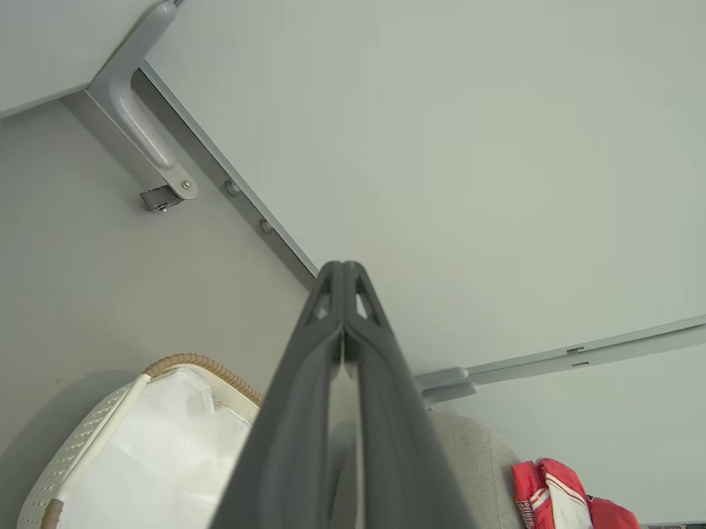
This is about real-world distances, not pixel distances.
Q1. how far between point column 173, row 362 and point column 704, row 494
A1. 160.3 cm

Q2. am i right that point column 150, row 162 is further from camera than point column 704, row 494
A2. No

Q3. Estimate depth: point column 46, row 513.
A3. 24.6 cm

